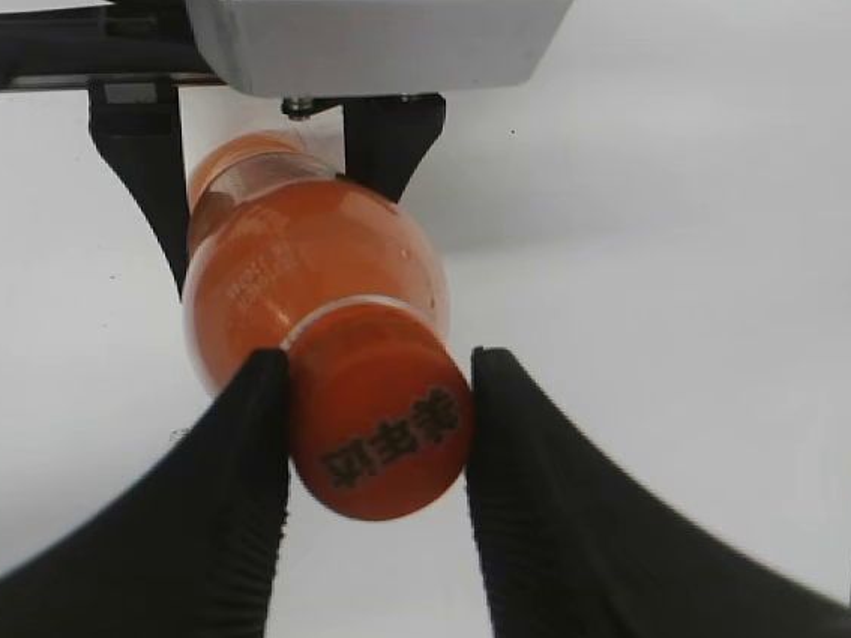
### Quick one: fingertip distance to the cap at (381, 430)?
1.2cm

